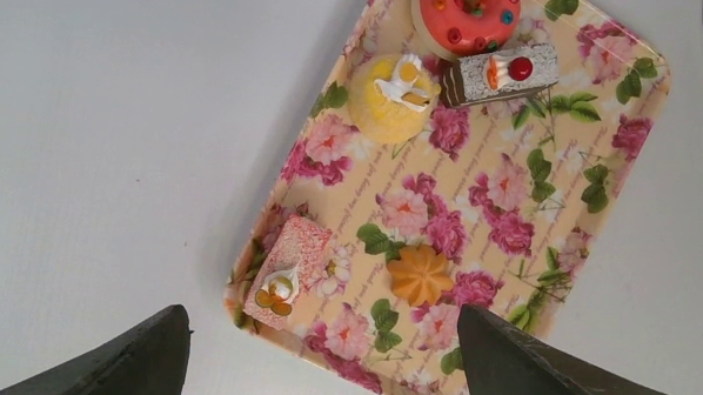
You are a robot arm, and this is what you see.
Input: Were the red donut exchanged with an item placed at the very middle of the picture, in which direction, left or right, would the item be carried?
Output: right
Input: To centre the red donut in the photo, should the camera be panned right or left?
Output: right
Input: Should the operator aim the camera further right or left to push the floral tray at pixel (497, 189) out of the frame sooner?
Output: left
Input: Treating the image as a 2D array with row 0 at the bottom, is the yellow round cake in a higher-numbered row than the red donut?
Output: no
